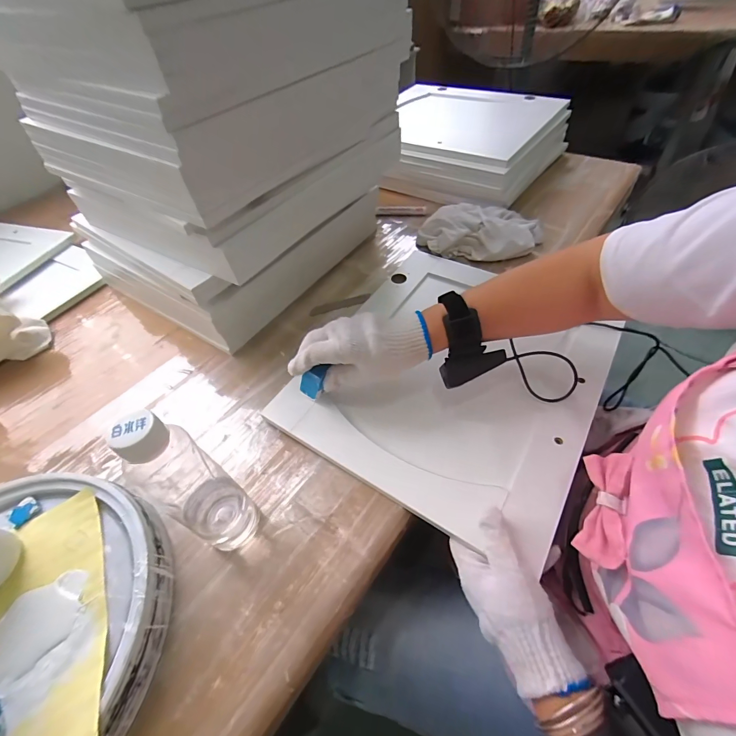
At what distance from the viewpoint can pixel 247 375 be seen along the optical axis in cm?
50.9

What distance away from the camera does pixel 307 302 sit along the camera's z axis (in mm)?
595

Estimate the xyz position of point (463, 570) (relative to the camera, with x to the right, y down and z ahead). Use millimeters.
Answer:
(88, 187, 337)

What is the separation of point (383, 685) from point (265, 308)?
0.477m

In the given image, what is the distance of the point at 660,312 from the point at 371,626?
15.86 inches

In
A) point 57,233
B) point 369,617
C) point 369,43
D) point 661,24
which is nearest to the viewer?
point 369,617

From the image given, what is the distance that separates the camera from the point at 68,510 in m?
0.377

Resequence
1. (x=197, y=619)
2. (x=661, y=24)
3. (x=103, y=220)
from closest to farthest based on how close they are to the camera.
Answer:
(x=197, y=619) → (x=103, y=220) → (x=661, y=24)

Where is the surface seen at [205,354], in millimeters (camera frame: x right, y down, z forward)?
(-243, -20, 547)

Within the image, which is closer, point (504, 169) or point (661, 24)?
point (504, 169)

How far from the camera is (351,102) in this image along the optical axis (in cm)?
47.4

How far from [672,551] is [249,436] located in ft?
1.315

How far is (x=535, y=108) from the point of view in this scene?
0.837 m

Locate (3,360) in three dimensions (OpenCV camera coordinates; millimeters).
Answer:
(-549, -12, 549)

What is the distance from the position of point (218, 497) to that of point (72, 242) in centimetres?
69.6

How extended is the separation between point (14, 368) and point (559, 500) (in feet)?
2.484

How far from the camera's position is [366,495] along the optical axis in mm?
390

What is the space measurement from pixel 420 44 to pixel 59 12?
1380 millimetres

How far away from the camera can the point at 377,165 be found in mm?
603

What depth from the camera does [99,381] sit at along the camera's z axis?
0.520 meters

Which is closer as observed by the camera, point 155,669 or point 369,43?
point 155,669

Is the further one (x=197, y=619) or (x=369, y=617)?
(x=369, y=617)

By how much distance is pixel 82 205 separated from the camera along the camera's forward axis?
1.744ft
